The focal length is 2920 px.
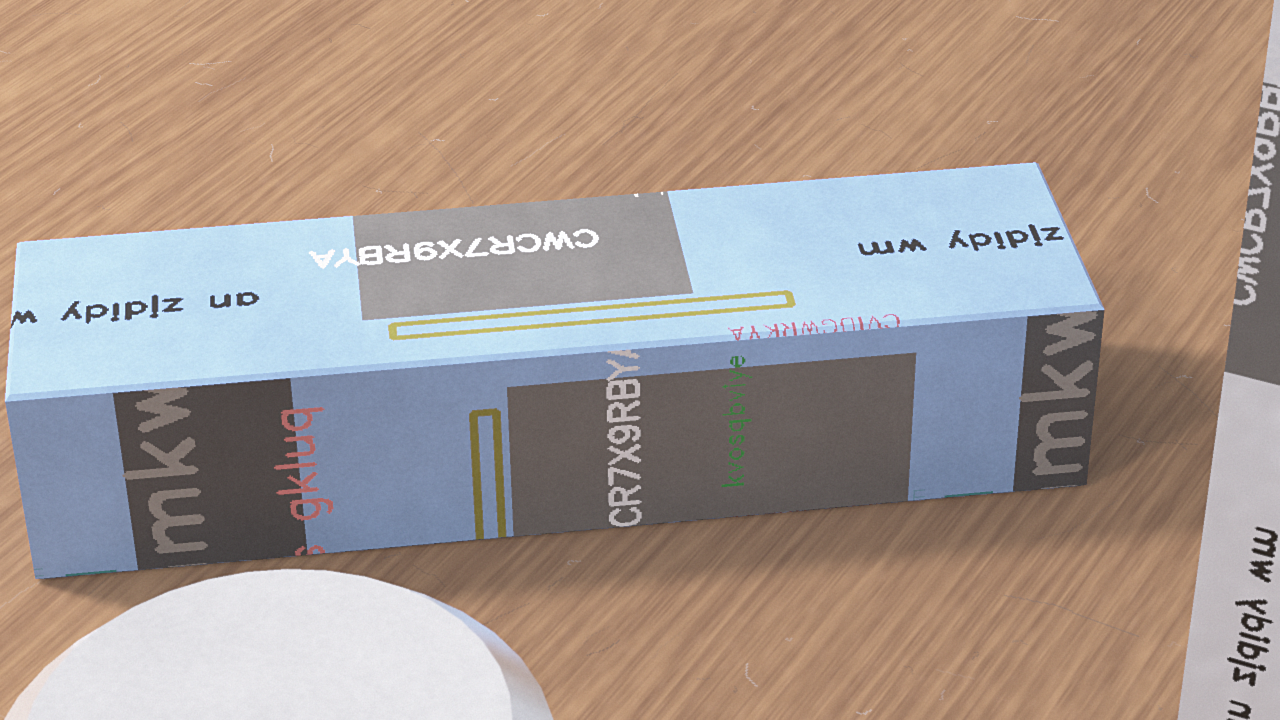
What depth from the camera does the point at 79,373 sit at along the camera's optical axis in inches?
18.71

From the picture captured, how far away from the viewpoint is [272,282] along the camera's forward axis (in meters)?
0.496

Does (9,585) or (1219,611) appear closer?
(1219,611)

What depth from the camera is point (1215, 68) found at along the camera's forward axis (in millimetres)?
628

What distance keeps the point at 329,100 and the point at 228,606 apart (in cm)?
34.8

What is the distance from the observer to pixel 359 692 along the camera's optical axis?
27.2 centimetres

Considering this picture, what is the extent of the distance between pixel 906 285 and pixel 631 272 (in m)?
0.047

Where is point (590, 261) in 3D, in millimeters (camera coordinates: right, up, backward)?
(-8, 17, -500)

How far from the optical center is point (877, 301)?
19.28 inches

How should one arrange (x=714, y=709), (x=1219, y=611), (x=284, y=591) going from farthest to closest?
1. (x=714, y=709)
2. (x=1219, y=611)
3. (x=284, y=591)

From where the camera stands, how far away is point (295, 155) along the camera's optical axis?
0.603 meters

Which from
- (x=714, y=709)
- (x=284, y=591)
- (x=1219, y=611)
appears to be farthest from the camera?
(x=714, y=709)

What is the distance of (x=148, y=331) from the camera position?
48.5cm

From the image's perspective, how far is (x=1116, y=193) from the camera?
58.8 centimetres

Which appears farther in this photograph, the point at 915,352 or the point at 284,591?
the point at 915,352

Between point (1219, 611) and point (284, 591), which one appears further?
point (1219, 611)

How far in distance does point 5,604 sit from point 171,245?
6.8cm

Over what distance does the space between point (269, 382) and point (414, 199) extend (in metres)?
0.120

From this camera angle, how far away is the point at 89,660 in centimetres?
27.6

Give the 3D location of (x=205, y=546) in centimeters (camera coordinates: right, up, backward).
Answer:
(-7.3, -3.1, -49.3)

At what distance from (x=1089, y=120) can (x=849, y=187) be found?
0.110 metres

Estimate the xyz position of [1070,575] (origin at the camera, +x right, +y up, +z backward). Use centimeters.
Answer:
(7.3, -3.6, -49.2)

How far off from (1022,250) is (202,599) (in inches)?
9.74
